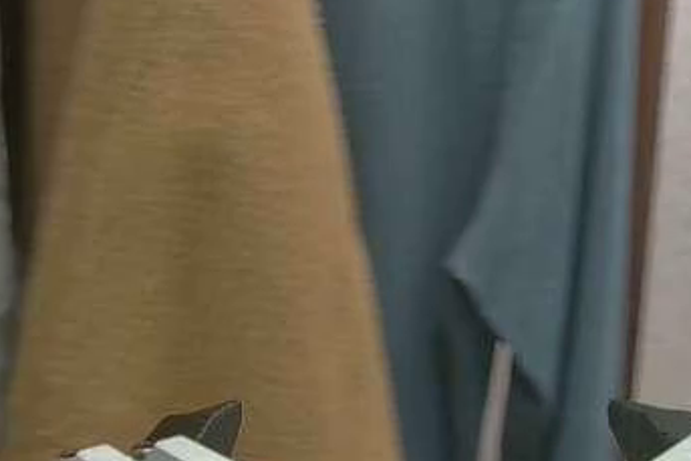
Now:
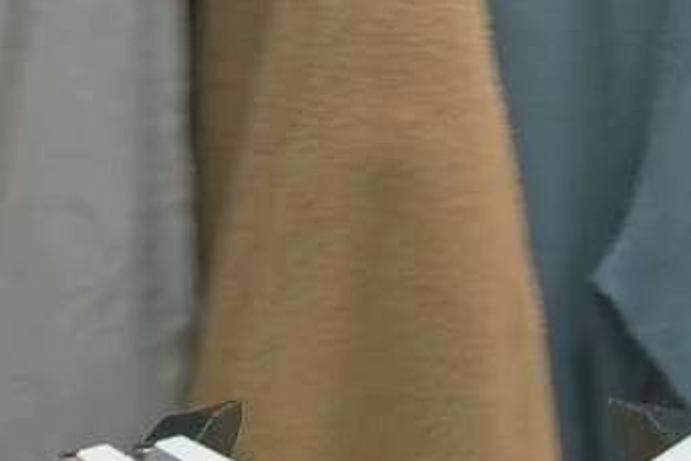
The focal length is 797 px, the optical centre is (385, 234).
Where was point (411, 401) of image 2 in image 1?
[234, 386]
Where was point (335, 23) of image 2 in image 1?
[154, 7]
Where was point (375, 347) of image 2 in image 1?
[198, 333]
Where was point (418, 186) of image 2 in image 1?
[238, 171]
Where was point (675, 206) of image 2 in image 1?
[521, 192]
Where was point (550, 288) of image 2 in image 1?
[409, 274]
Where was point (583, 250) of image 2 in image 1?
[440, 236]
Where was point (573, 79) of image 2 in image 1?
[428, 68]
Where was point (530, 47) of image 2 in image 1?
[387, 36]
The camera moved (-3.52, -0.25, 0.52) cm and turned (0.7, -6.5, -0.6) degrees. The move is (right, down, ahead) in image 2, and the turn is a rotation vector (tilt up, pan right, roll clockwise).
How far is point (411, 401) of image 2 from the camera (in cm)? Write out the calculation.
Same point in image 1: (234, 386)
Lens distortion: small
With the camera's turn undone = (234, 386) rotated by (-0.7, 6.5, 0.6) degrees = (324, 393)
Shift in x = 324 - 411 = -87 px
Pixels from centre = 324 - 385 = -61 px
Depth = (focal length · move right - pixels from centre · move ahead) / shift = (797 · (-3.52) - (-61) · 0.52) / (-87) = (-2805.44 - (-31.72)) / (-87) = -2773.72 / (-87) = 31.9 cm
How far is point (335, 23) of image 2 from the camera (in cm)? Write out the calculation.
Same point in image 1: (154, 7)
Lens distortion: small
With the camera's turn undone = (154, 7) rotated by (-0.7, 6.5, 0.6) degrees = (252, 21)
Shift in x = 252 - 335 = -83 px
Pixels from centre = 252 - 385 = -133 px
Depth = (focal length · move right - pixels from centre · move ahead) / shift = (797 · (-3.52) - (-133) · 0.52) / (-83) = (-2805.44 - (-69.16)) / (-83) = -2736.28 / (-83) = 33.0 cm
